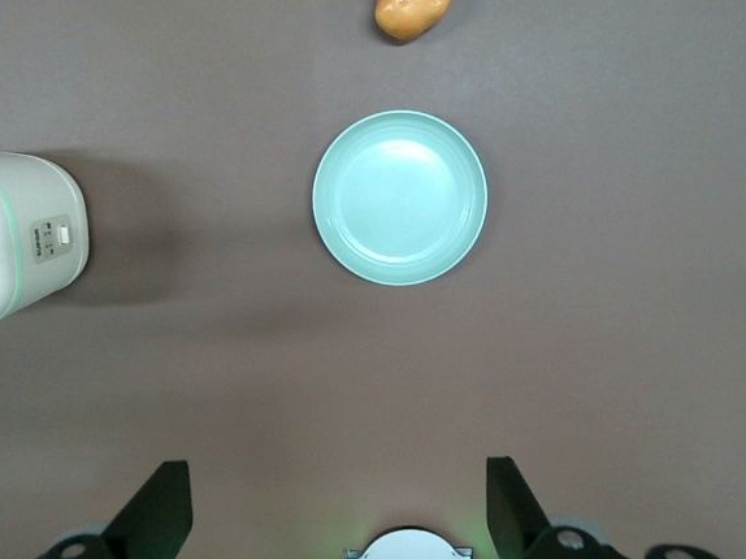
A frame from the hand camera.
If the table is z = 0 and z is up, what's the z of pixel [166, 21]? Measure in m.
Its height is 0.000 m.
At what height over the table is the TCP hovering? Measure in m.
I'd estimate 0.459 m.
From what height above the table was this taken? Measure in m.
The camera is at 0.595 m.
